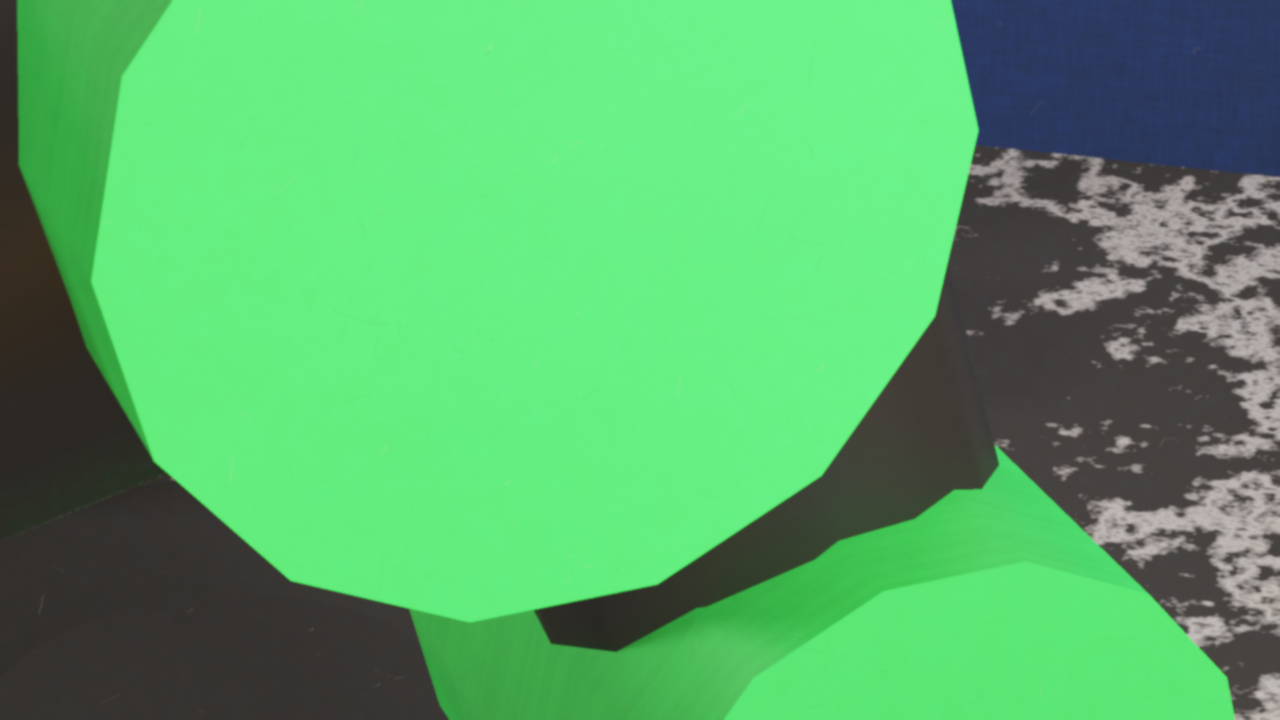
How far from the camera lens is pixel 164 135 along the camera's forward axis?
0.414 m

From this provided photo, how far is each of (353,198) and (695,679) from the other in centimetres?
18.0

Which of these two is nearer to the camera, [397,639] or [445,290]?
[445,290]

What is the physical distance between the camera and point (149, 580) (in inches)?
39.87

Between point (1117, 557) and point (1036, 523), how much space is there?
0.420m

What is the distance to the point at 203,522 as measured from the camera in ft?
3.376

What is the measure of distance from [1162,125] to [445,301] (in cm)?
113.0

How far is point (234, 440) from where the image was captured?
431 millimetres

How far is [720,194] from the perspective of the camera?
0.441 metres

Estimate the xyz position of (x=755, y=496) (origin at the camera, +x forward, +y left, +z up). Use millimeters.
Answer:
(459, -13, -16)

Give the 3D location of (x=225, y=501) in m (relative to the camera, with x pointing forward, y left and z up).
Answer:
(0.434, 0.046, -0.016)

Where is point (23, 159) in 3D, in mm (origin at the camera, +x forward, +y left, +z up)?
(445, 70, 23)

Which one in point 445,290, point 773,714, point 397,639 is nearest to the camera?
point 445,290

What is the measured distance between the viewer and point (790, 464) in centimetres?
45.9

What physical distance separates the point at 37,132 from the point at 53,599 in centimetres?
57.6

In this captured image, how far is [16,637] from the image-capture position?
990mm

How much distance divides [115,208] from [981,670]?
8.48 inches

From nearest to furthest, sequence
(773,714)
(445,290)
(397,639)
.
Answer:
(445,290) < (773,714) < (397,639)

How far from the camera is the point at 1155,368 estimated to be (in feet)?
3.678

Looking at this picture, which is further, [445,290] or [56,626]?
[56,626]

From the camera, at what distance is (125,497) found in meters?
1.036

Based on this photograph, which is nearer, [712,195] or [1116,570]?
[712,195]

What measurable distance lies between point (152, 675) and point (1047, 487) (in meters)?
0.249
